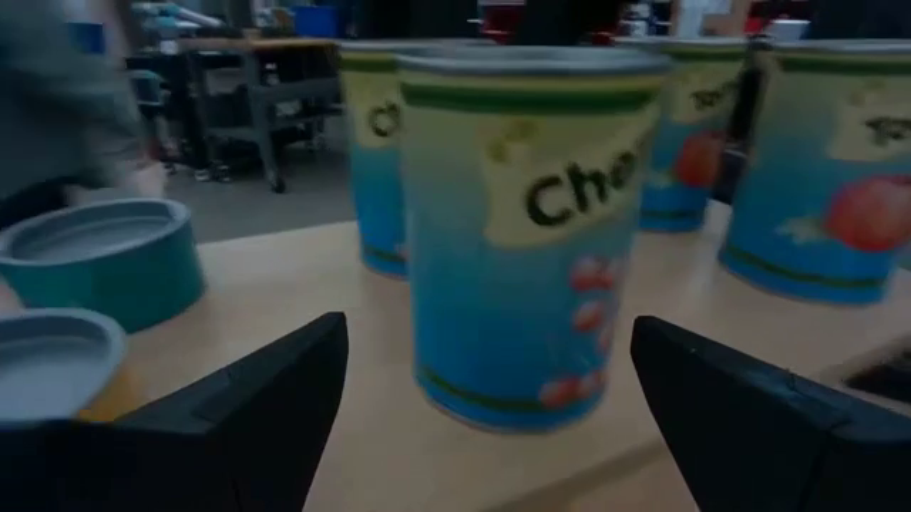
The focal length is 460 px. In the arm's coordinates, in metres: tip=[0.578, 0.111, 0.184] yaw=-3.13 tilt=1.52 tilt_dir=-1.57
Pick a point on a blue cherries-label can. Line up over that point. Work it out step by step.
Blue cherries-label can: pixel (534, 233)
Going straight down, the gripper lands at: (501, 341)
Error right in the picture ~ 0.006 m
Error up in the picture ~ 0.001 m
Picture right, in the arm's axes = (cos(yaw), sin(yaw)) = (cos(-3.13), sin(-3.13)) = (-1.000, -0.012)
Picture up, in the arm's axes = (-sin(yaw), cos(yaw)) = (0.012, -1.000)
Move = error right * picture right + error up * picture up = 0.006 * (-1.000, -0.012) + 0.001 * (0.012, -1.000) = (-0.006, -0.001) m
New position = tip + move = (0.578, 0.111) + (-0.006, -0.001) = (0.572, 0.110) m
Distance to move = sqrt((-0.006)**2 + (-0.001)**2) = 0.006 m
Lined up already (within 0.02 m)? 0.006 < 0.02, so yes
